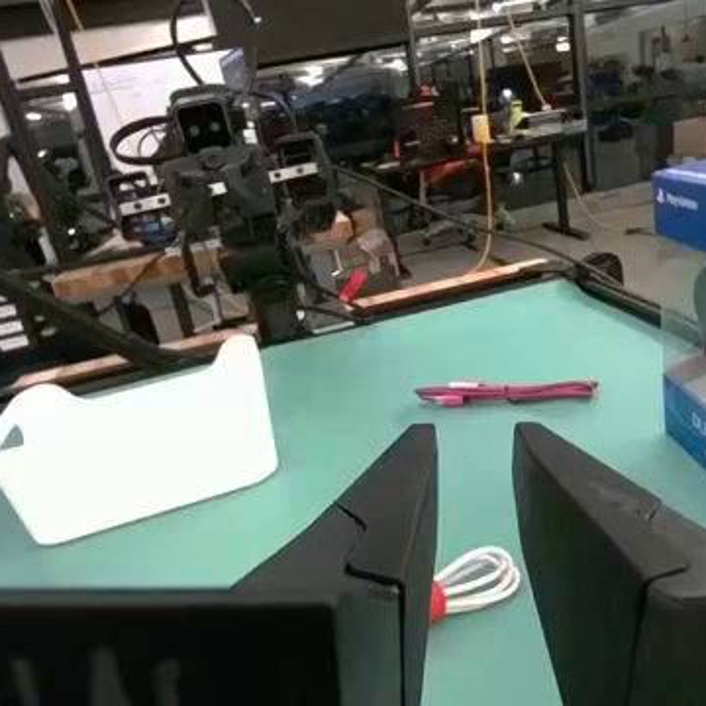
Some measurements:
What is the distance that the fingertips are from the white tray seen at (128, 453)? -> 0.392 metres
